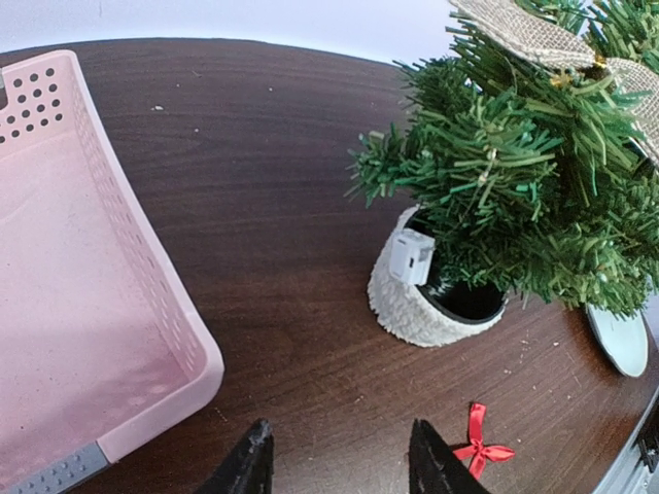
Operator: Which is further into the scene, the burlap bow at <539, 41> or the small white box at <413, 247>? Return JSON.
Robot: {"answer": "small white box"}
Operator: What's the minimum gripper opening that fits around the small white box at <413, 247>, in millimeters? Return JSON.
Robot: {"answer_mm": 21}
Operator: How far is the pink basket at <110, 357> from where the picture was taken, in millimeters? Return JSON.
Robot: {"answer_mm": 180}
